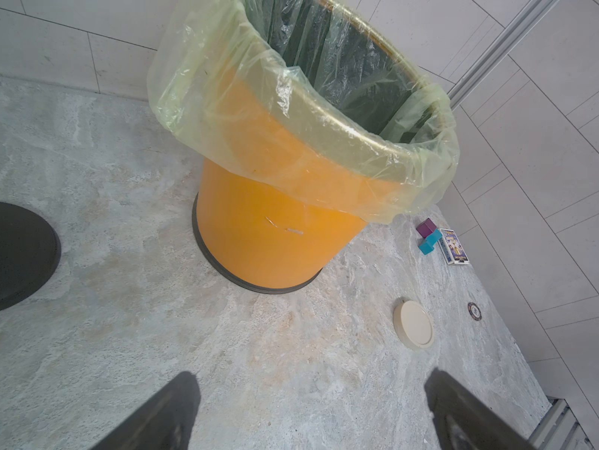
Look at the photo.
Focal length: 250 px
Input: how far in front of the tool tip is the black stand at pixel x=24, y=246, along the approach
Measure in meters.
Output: 0.16 m
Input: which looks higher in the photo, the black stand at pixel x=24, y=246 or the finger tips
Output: the black stand at pixel x=24, y=246
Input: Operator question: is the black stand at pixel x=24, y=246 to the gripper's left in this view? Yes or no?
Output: yes
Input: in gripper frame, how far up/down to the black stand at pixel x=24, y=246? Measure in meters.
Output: 0.04 m down
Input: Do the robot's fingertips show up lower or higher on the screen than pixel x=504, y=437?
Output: higher
